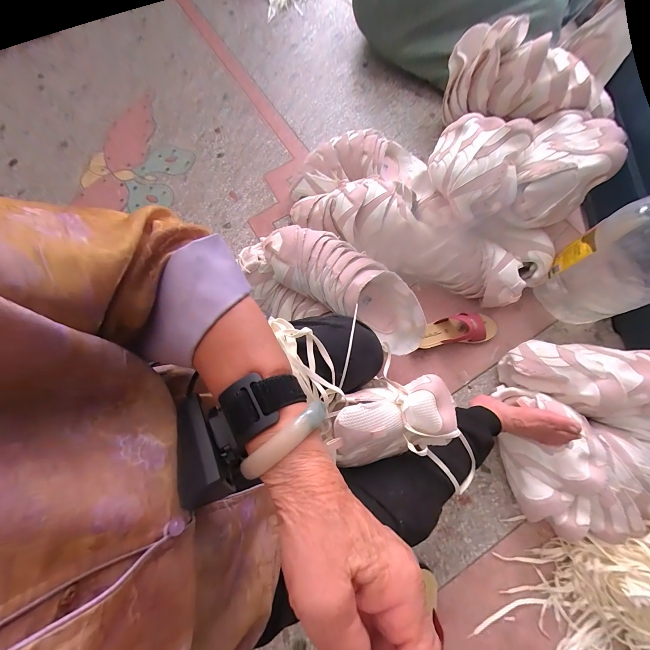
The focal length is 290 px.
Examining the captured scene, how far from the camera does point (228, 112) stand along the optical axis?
3.374 feet

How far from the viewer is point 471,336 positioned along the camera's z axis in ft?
2.42

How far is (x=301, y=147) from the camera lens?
0.98 meters

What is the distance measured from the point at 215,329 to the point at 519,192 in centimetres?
78.0

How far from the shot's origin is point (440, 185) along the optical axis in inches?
29.32

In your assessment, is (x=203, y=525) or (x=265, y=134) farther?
(x=265, y=134)

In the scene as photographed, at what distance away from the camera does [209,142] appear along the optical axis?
1005 mm

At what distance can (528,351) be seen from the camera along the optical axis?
673 mm

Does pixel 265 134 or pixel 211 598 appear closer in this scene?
pixel 211 598

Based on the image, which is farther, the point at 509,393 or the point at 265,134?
the point at 265,134

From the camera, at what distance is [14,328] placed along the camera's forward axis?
130 mm

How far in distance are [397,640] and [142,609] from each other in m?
0.14

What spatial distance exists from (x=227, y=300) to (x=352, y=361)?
0.897 ft

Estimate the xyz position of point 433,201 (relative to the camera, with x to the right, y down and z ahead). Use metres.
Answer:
(0.307, -0.349, 0.814)

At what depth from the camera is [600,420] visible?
639 mm

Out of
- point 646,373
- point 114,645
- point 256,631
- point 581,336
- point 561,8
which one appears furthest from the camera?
point 561,8

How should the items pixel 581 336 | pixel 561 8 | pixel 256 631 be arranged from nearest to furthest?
1. pixel 256 631
2. pixel 581 336
3. pixel 561 8

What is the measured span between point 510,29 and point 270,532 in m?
1.12

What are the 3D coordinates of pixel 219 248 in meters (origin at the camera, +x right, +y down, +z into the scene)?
(-0.080, -0.058, 0.219)

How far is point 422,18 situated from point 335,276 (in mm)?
1003

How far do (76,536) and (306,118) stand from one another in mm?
1212

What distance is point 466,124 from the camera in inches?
28.31

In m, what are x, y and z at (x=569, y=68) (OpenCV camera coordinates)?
(0.570, -0.599, 0.670)
